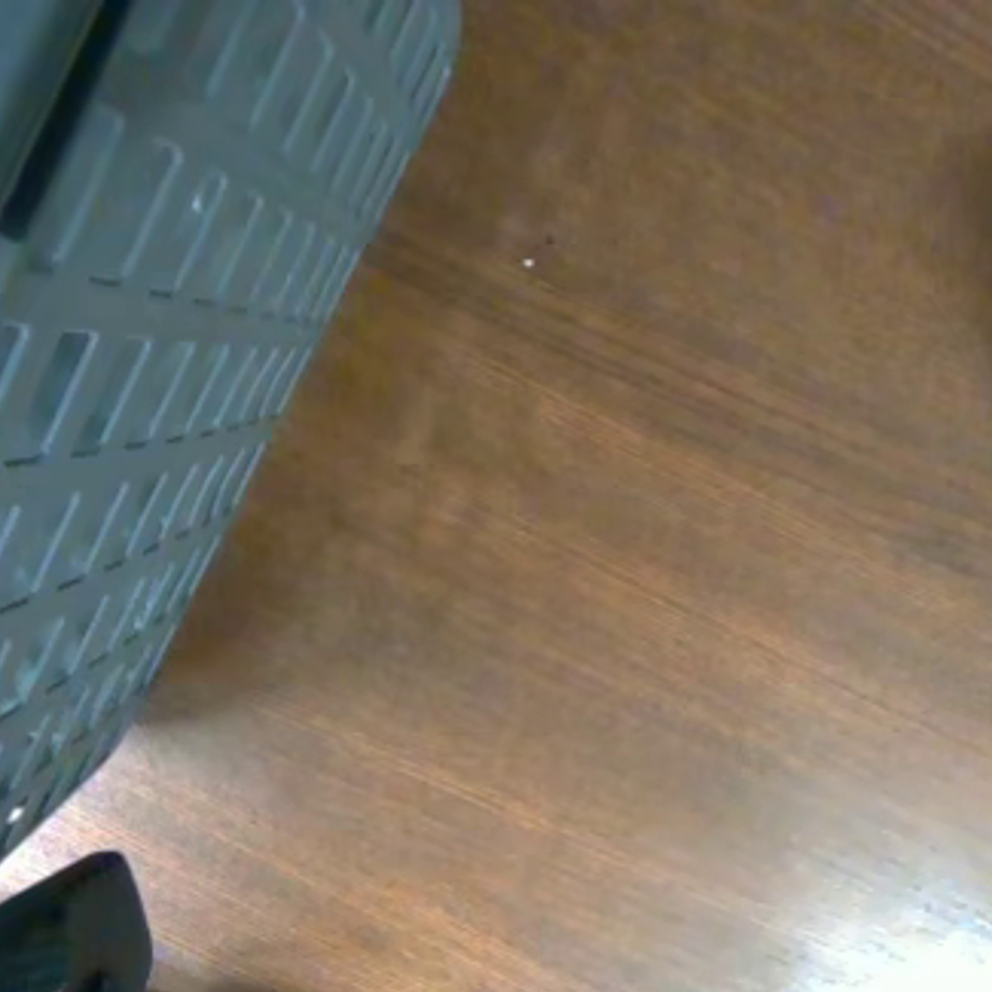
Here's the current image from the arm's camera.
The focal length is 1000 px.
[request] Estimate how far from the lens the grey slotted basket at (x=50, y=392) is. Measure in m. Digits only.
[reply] 0.18
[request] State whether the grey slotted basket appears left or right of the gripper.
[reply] left
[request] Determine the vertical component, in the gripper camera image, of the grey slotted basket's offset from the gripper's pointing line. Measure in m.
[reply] up: 0.02
